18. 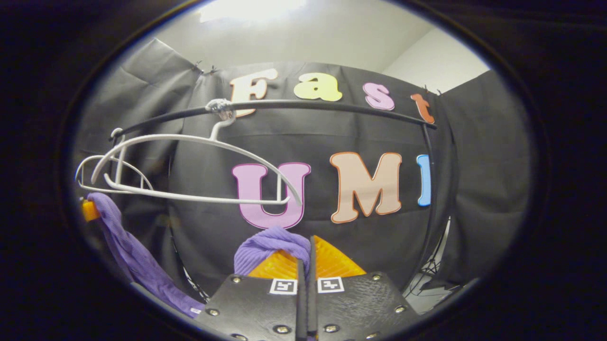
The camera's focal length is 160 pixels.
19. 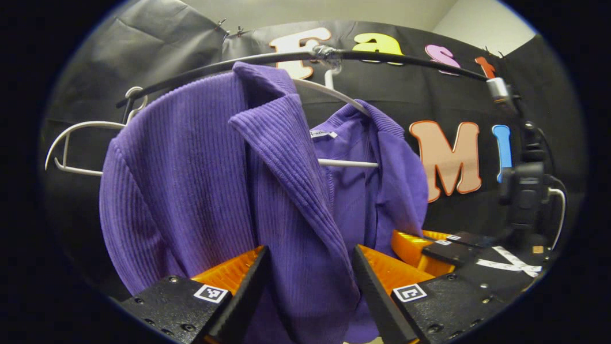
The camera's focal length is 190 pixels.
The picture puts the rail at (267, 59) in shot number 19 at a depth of 20.8cm.
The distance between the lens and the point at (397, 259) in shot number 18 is 54.3cm.
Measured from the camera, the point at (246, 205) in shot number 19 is 11.6cm away.
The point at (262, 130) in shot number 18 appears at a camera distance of 58.4cm.
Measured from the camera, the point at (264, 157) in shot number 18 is 56.6cm away.
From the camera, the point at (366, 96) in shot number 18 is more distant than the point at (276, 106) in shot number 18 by 45.0cm.
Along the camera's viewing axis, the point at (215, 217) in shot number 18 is 52.5cm out.
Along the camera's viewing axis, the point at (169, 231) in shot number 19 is 9.7cm out.
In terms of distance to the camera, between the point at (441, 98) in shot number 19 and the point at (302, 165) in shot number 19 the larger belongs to the point at (441, 98) in shot number 19.
